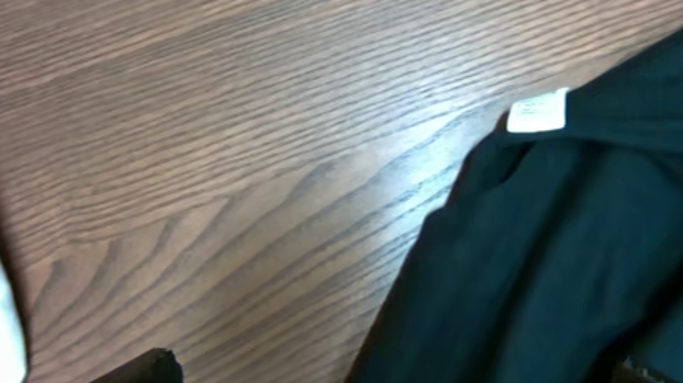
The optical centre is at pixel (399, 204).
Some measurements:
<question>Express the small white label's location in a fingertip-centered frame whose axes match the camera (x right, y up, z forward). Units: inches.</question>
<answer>[2.8, 3.1, 6.0]</answer>
